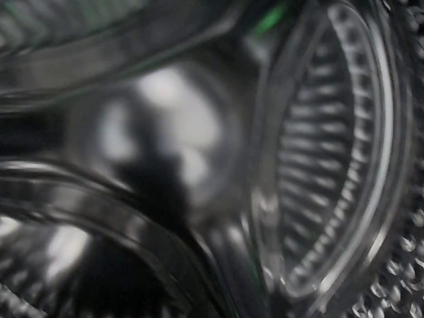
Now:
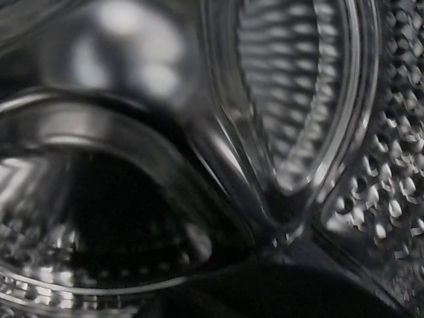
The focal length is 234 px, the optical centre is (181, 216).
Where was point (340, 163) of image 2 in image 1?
[349, 274]
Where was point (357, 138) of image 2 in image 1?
[371, 252]
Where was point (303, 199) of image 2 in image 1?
[306, 306]
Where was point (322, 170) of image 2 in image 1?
[330, 279]
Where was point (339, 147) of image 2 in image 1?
[350, 257]
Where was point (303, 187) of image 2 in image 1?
[307, 294]
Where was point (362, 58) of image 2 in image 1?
[388, 170]
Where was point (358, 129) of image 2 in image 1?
[373, 243]
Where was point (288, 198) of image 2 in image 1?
[291, 304]
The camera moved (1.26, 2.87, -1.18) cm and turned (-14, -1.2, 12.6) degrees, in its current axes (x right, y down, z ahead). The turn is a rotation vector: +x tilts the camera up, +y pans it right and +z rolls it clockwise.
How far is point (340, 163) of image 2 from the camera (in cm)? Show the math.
In image 1: (349, 274)
Lens distortion: too large to triangulate
Estimated depth ≈ 24.2 cm
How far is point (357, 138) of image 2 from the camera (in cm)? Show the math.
In image 1: (371, 252)
Lens distortion: too large to triangulate
Estimated depth ≈ 22.1 cm
